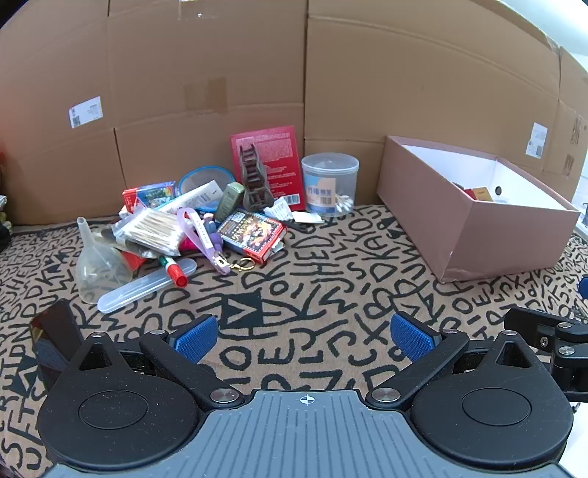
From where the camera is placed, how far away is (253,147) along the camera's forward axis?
386 millimetres

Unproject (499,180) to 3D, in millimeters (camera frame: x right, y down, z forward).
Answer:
(442, -157, 493)

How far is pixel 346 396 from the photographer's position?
0.202 feet

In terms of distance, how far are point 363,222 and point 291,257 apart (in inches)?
5.75

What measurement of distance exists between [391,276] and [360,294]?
56 mm

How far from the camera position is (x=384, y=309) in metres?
0.280

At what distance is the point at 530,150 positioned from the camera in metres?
0.487

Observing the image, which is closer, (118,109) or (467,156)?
(118,109)

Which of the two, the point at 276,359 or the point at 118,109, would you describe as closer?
the point at 276,359

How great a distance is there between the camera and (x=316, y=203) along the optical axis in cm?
43.0

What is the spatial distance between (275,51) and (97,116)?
0.329 m

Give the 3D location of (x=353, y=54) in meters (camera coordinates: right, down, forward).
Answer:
(0.080, -0.319, 0.363)

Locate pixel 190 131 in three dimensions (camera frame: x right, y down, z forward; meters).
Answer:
(-0.190, -0.197, 0.399)

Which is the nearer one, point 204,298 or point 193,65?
point 204,298

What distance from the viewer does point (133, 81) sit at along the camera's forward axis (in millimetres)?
323

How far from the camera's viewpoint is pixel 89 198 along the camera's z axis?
1.371ft

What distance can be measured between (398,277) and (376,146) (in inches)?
10.31

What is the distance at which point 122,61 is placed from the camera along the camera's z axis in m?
0.296

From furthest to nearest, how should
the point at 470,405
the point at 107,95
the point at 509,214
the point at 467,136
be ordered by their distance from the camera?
1. the point at 467,136
2. the point at 107,95
3. the point at 509,214
4. the point at 470,405

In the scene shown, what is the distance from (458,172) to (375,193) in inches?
7.68

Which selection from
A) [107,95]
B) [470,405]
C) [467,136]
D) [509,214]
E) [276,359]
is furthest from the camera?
[467,136]

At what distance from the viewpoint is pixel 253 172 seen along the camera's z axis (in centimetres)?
37.7

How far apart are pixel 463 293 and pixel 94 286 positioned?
46.5 centimetres
